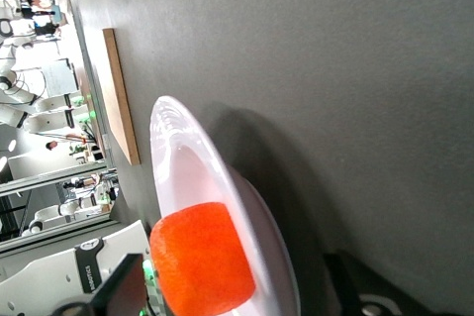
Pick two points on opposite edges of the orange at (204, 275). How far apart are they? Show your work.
Physical span ≈ 6.1 cm
Edges: (179, 210), (220, 314)
Span in pixels = √((220 − 179)² + (314 − 210)²) = 112 px
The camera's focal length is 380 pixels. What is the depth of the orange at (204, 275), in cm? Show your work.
Depth = focal length × physical span ÷ span in pixels = 380 × 6.1 ÷ 112 = 20.7 cm
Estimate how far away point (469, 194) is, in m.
0.093
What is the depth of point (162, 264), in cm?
20.4
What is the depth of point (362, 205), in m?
0.132
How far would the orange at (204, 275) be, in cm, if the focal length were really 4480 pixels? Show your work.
Depth = focal length × physical span ÷ span in pixels = 4480 × 6.1 ÷ 112 = 244.0 cm
